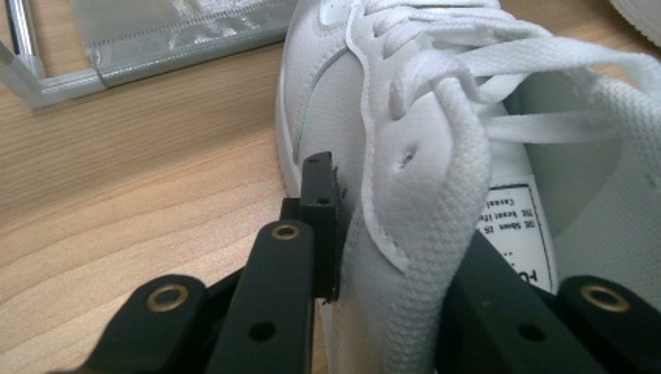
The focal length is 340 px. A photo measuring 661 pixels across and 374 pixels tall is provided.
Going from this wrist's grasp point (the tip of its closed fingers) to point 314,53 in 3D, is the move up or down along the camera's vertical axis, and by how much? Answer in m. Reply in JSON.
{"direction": "up", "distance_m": 0.042}

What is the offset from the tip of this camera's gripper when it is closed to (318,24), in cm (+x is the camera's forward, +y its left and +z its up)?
(1.3, 0.9, 5.4)

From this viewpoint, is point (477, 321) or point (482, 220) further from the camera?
point (482, 220)

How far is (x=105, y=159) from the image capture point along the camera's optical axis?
0.515 ft

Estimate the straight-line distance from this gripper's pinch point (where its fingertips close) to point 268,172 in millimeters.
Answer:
66

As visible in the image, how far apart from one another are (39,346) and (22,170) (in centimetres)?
7.8

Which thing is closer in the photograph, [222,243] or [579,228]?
[579,228]

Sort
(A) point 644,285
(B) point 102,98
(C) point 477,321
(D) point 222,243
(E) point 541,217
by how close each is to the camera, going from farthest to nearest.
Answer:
(B) point 102,98
(D) point 222,243
(E) point 541,217
(A) point 644,285
(C) point 477,321

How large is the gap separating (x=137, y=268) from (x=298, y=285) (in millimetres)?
109

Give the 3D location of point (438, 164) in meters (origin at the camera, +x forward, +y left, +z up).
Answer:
(0.061, -0.019, 0.004)

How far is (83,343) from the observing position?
4.95 inches

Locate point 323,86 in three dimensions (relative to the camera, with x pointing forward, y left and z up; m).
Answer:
(0.112, 0.002, 0.033)

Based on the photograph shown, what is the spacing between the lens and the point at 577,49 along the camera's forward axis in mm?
77

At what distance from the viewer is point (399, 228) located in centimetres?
6.6

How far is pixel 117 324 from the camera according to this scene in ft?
0.176

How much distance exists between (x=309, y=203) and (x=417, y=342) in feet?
0.127

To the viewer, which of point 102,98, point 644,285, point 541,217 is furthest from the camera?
point 102,98

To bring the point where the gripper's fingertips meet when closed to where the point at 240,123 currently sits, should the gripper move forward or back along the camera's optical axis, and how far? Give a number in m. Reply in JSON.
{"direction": "forward", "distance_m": 0.066}

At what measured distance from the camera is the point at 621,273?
0.084m

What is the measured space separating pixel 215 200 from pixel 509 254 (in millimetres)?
120

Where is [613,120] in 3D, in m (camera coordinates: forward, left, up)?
(0.072, -0.061, 0.014)

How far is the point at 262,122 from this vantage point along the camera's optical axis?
17.5cm

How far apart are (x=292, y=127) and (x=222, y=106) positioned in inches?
2.49

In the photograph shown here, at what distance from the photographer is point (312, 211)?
8.3 centimetres

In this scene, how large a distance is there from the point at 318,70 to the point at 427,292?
0.079 m

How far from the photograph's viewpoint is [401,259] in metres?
0.066

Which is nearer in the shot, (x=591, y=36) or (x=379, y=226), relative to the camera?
(x=379, y=226)
